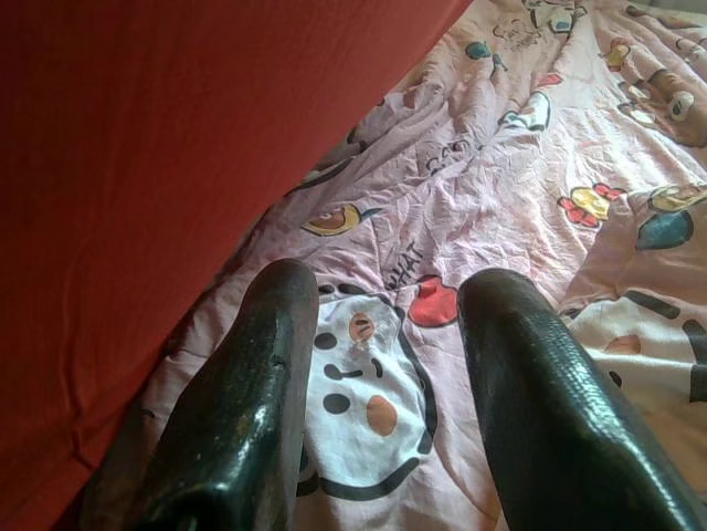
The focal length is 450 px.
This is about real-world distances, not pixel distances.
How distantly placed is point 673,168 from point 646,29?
54.7cm

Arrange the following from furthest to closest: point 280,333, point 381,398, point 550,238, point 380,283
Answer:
point 550,238, point 380,283, point 381,398, point 280,333

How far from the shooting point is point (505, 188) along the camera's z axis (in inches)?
22.68

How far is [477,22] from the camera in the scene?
0.92 meters

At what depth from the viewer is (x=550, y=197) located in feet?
1.93

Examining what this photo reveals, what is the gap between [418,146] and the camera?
63.0 centimetres

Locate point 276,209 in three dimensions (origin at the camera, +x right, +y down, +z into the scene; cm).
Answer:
(-10.3, -7.2, 57.4)

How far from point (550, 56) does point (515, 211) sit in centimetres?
51.0

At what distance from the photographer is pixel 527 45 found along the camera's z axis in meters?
0.92

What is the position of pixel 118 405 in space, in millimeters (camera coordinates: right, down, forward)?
(-202, 118, 375)

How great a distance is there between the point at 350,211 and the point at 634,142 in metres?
0.50

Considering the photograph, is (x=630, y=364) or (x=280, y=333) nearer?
(x=280, y=333)

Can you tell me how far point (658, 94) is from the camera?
2.650ft

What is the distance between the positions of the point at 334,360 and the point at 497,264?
0.23m

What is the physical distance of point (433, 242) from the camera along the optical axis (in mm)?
495

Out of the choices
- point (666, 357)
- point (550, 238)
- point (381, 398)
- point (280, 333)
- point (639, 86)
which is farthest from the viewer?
point (639, 86)

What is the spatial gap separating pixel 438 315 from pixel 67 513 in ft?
1.24

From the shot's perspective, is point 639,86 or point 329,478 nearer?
point 329,478

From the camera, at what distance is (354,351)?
40.1 centimetres

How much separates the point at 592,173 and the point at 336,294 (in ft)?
1.46

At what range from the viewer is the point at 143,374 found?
39.5cm

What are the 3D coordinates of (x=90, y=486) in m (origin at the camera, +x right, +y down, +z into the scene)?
(-0.248, 0.205, 0.413)

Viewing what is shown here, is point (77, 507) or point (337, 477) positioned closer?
point (337, 477)
